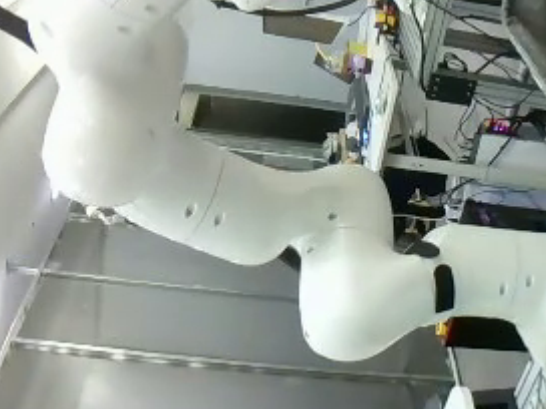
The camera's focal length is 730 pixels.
Which object lies further away from the lens, the surface at (x=19, y=309) or the surface at (x=386, y=141)?

surface at (x=19, y=309)

Which object lies further away from the lens, the surface at (x=352, y=197) or the surface at (x=362, y=383)?

surface at (x=362, y=383)

Which object lies further away from the lens, the surface at (x=267, y=325) or the surface at (x=400, y=11)?

surface at (x=267, y=325)

depth from camera for the surface at (x=39, y=401)
Use metres.

3.37

